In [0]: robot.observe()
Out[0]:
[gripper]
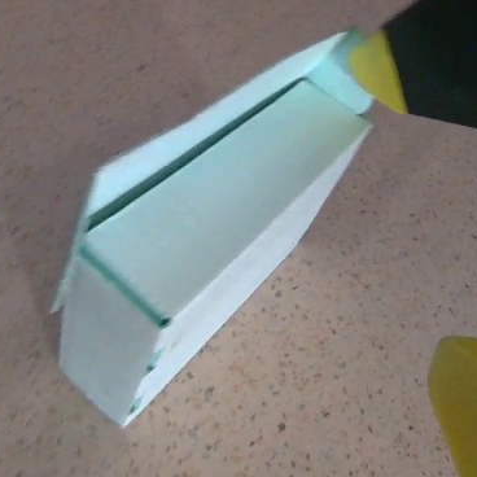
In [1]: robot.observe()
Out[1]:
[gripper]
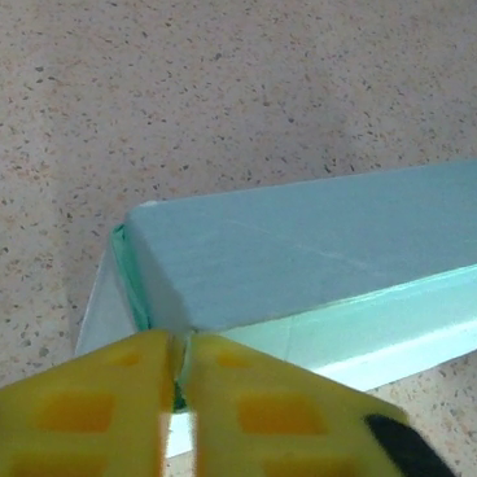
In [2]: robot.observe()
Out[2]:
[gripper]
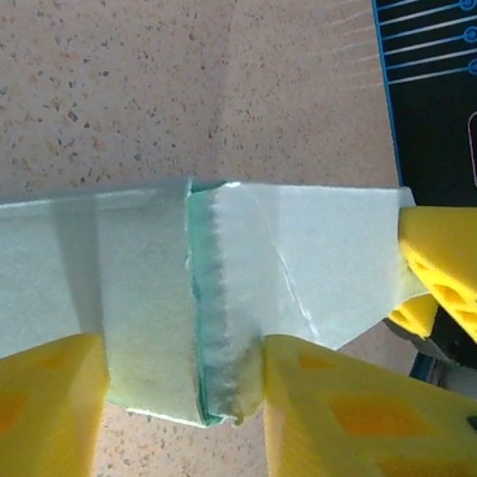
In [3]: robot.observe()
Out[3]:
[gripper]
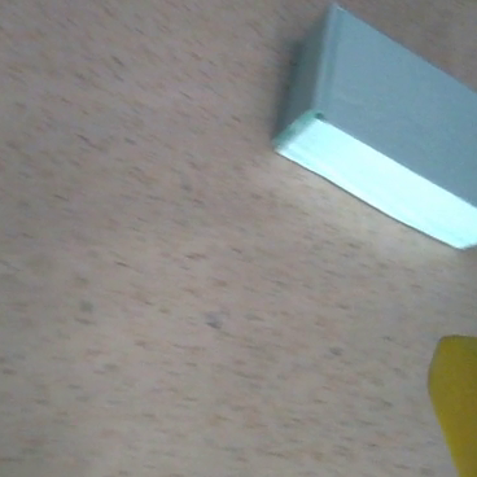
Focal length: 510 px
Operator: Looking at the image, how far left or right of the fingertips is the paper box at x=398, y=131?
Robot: 5.1 inches to the right.
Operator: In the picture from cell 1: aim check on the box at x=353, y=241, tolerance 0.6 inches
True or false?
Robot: False.
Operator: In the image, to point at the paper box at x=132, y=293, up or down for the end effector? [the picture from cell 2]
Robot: Up.
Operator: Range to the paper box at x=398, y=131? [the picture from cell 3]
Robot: 11.8 inches.
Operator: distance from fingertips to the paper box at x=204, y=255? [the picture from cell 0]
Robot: 2.9 inches.
